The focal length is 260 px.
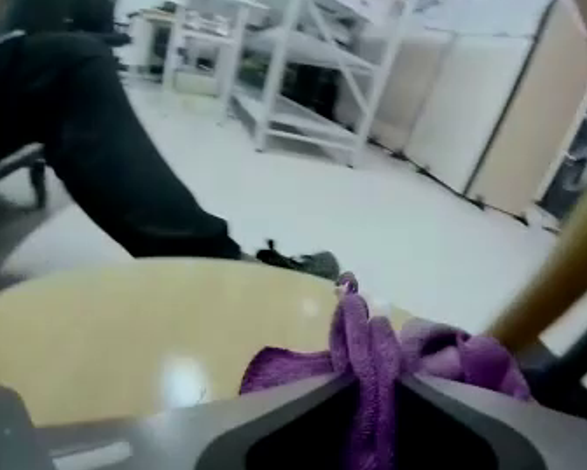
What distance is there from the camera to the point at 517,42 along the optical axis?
4.579 feet

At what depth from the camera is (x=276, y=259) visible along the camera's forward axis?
0.441m

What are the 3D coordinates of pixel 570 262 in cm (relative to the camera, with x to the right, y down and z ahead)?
(12.6, 1.1, 7.8)

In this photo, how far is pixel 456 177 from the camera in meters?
2.014

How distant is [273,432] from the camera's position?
0.067 meters

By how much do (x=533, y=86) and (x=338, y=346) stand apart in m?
2.567

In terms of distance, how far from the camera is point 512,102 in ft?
4.875

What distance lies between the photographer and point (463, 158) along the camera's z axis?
194.5cm

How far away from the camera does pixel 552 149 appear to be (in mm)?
1610

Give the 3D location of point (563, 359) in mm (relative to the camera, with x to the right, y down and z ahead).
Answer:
(518, 249, 306)

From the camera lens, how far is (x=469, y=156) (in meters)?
1.896

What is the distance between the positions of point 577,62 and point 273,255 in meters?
2.907

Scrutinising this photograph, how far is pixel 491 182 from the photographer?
1.829m

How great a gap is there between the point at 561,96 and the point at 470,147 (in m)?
0.996

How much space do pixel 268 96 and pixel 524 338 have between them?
4.669 ft

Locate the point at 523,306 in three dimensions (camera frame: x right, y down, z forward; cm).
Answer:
(12.5, 3.9, 10.6)
